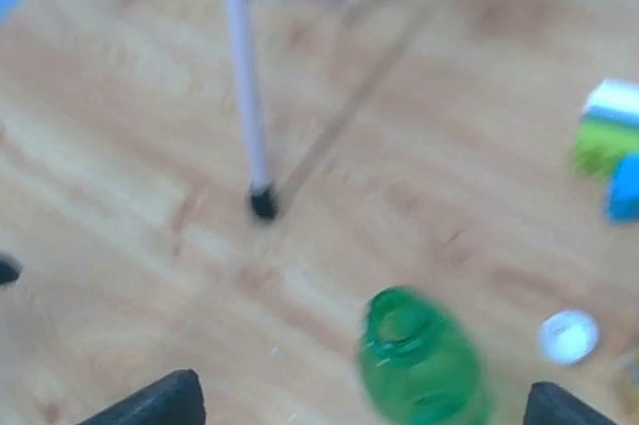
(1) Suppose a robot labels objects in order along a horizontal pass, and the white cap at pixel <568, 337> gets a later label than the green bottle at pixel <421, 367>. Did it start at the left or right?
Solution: left
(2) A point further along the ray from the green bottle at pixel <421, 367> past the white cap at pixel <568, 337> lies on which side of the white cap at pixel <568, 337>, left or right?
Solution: right
